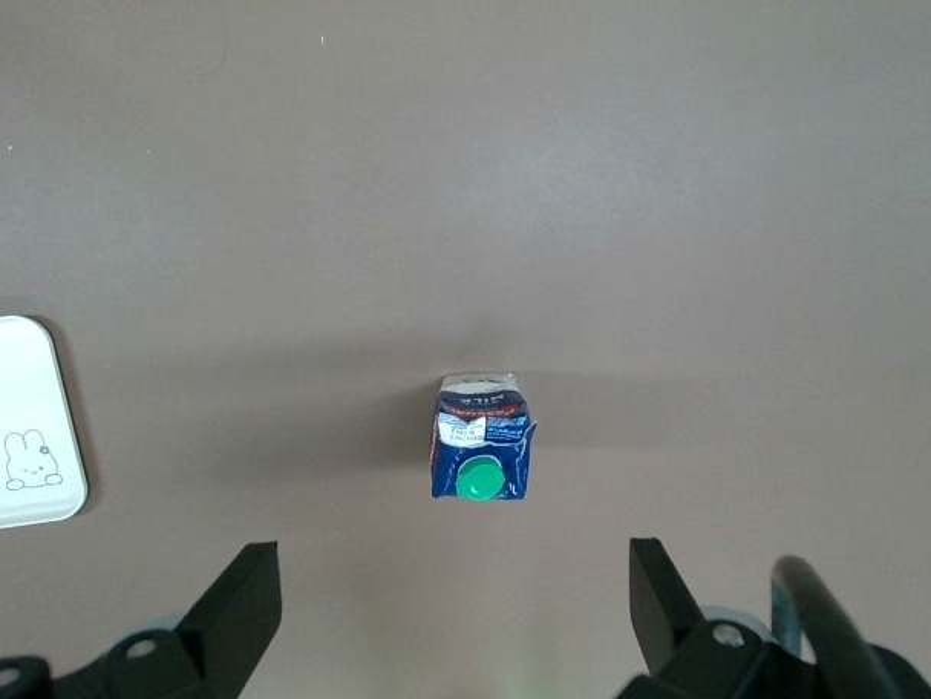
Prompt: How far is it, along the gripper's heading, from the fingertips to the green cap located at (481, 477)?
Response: Looks like 249 millimetres.

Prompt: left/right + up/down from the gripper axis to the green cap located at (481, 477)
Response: Move 5 millimetres to the right and 71 millimetres down.

